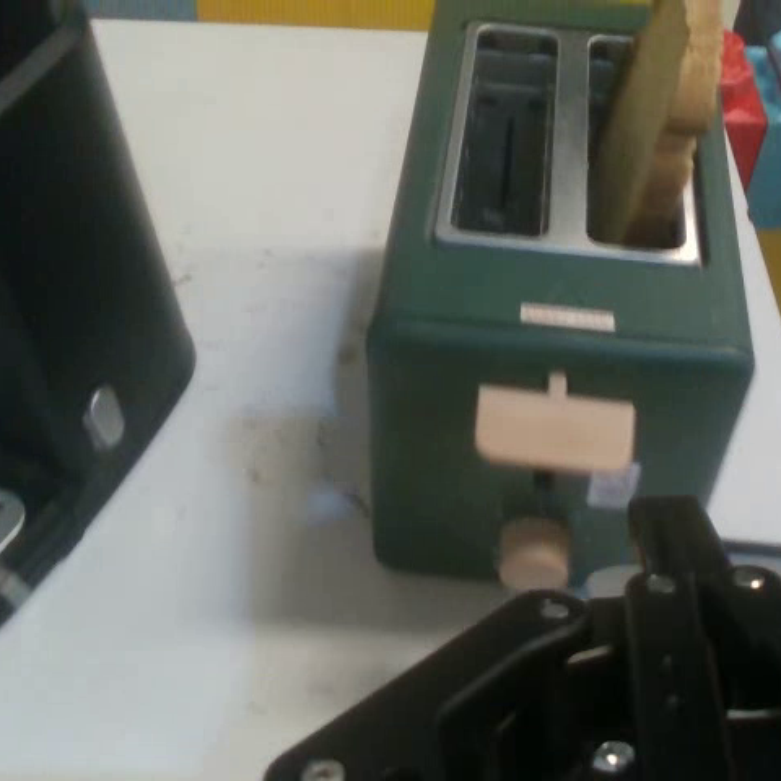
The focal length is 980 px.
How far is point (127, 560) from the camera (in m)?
0.42
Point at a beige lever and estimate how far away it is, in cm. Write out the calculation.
Pixel: (534, 430)
Edge pixels: (476, 414), (633, 429)
Size in pixels = √((633 − 476)² + (429 − 414)²) = 158 px
Real size ≈ 4.9 cm
Distance from the camera = focal length × real size / size in pixels = 980 × 4.9 / 158 = 30.4 cm
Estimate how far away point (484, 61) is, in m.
0.43
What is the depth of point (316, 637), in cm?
40.6
